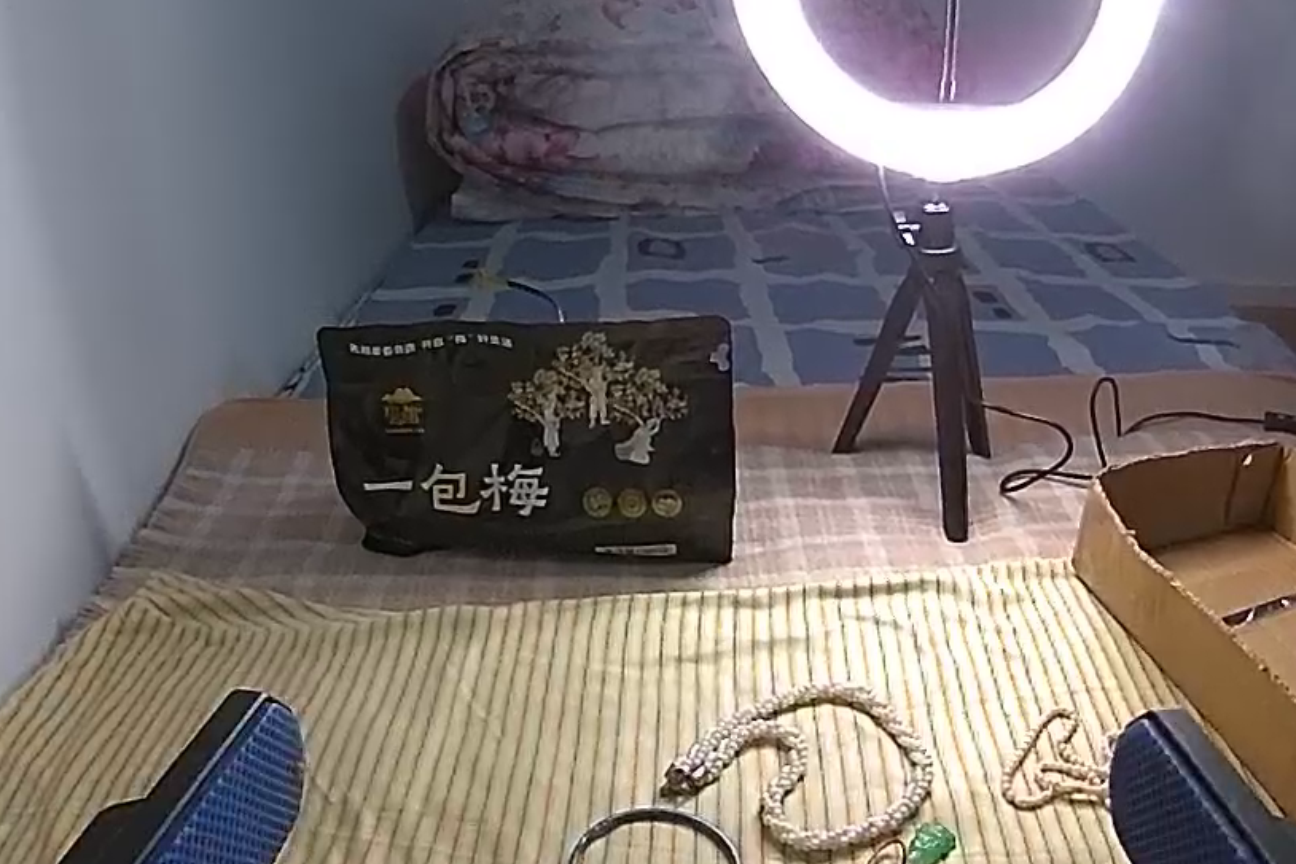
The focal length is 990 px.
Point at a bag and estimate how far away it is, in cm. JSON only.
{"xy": [535, 460], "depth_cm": 54.9}
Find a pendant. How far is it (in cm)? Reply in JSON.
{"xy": [929, 850], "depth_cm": 36.8}
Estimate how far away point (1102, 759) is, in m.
0.408
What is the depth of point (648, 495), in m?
0.548
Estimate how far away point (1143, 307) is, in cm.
100.7
